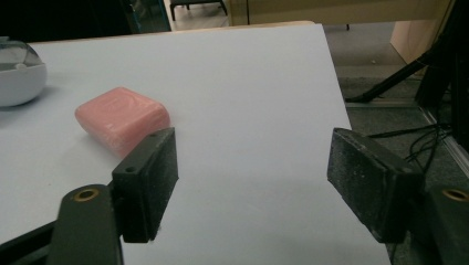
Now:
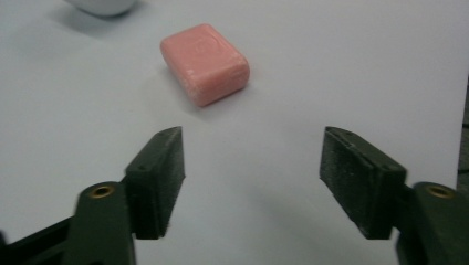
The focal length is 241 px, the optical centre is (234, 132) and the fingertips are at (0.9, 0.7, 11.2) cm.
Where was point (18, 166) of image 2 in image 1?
out of view
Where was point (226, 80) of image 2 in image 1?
[147, 125]
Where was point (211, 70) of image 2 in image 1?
[130, 119]
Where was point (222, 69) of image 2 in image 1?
[141, 116]
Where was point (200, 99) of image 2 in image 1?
[125, 149]
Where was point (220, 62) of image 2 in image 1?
[138, 111]
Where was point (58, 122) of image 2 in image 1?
out of view
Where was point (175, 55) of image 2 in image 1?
[91, 117]
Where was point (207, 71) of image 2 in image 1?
[126, 121]
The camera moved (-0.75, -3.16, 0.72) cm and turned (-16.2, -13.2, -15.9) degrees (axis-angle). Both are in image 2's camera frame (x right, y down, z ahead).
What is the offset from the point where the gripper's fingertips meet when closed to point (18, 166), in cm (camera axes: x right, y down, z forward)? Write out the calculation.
In image 1: out of view, so can't triangulate
Depth ≈ 17.9 cm
Right of the camera ≈ -16.2 cm
Down from the camera ≈ 2.6 cm
From the fingertips = (right, down, depth) - fingertips = (-16.2, 2.6, 17.9) - (0.9, 0.7, 11.2) = (-17.1, 1.9, 6.7) cm
Between the fingers? no
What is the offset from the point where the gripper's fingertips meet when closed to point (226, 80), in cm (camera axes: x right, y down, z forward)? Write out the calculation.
In image 1: (147, 125)
Lens distortion: small
Without the rotation = (147, 125) rotated by (16.2, 13.2, 15.9) degrees = (217, 41)
Disparity in y = 41 - 80 = -39 px
Pixels from centre = 41 - 132 = -91 px
Depth = (focal length × move down - pixels from centre × move ahead) / disparity = (241 × (-3.16) - (-91) × 0.72) / (-39) = (-761.56 - (-65.52)) / (-39) = -696.04 / (-39) = 17.8 cm
Right of the camera = (x - centre x) × depth / focal length = (226 - 234) × 17.8 / 241 = -0.6 cm
Down from the camera = (y - centre y) × depth / focal length = (80 - 132) × 17.8 / 241 = -3.8 cm
From the fingertips = (right, down, depth) - fingertips = (-0.6, -3.8, 17.8) - (0.9, 0.7, 11.2) = (-1.5, -4.5, 6.6) cm
Between the fingers? no
